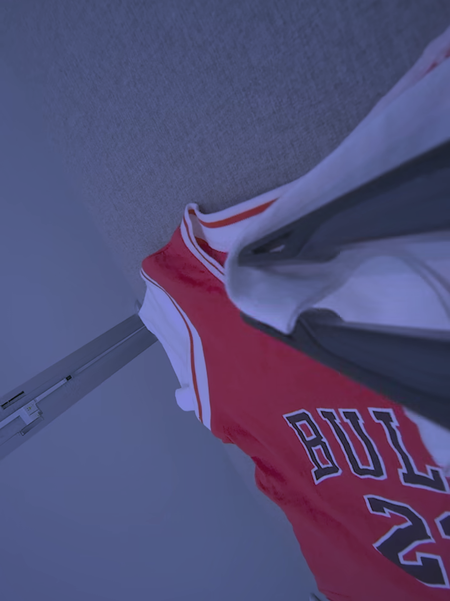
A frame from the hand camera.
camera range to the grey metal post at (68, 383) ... 48.2 cm
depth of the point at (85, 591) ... 45.1 cm
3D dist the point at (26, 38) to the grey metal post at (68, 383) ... 43.1 cm
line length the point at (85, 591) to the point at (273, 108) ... 65.9 cm
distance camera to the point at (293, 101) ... 12.3 cm
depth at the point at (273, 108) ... 12.9 cm
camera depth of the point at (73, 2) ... 17.3 cm
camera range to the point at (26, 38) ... 22.0 cm
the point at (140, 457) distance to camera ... 54.1 cm
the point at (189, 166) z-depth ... 17.3 cm
